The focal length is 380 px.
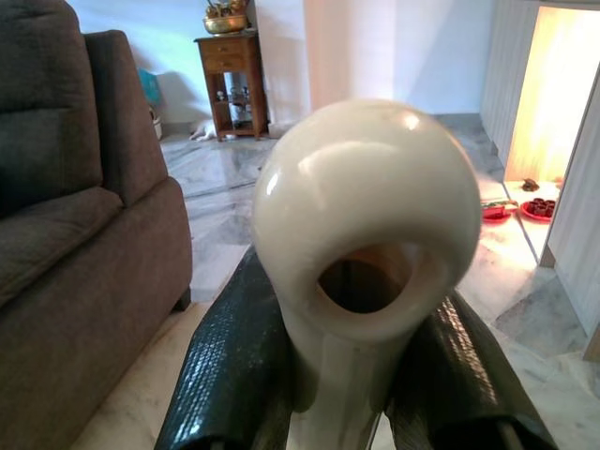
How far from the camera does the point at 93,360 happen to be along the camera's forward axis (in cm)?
79.2

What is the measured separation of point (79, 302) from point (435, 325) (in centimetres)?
85.5

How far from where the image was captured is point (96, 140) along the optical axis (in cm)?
82.1

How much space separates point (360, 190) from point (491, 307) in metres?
1.197

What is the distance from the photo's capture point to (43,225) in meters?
0.740

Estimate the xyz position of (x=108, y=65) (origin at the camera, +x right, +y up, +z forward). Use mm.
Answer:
(-425, 342, 835)

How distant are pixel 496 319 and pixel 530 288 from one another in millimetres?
184

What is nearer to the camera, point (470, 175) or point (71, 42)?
point (470, 175)

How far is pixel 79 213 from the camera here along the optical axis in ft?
2.545

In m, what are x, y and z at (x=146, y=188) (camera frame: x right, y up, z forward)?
(-0.380, 0.080, 0.931)

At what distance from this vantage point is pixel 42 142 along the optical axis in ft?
2.531

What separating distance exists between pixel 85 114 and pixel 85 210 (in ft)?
0.658

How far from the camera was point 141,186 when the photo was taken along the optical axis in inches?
35.93

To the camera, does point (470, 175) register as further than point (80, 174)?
No

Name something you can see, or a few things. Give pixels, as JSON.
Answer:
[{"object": "dustpan handle", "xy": [366, 215]}]

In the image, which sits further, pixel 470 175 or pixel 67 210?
pixel 67 210

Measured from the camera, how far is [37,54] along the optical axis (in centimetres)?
75.5

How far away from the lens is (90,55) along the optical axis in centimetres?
82.2
